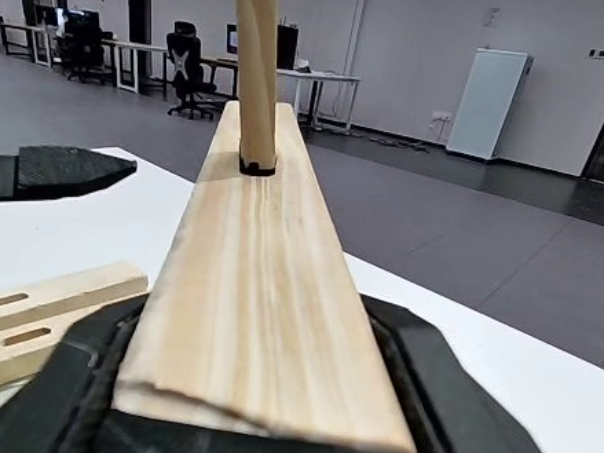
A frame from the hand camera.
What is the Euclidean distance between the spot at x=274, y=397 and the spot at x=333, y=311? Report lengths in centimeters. 2.2 cm
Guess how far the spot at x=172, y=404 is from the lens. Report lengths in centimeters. 5.7 cm
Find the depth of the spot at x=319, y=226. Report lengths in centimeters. 10.0 cm
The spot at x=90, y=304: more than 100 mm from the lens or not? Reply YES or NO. YES
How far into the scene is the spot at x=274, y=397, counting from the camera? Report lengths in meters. 0.059 m
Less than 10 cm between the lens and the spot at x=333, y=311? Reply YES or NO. YES
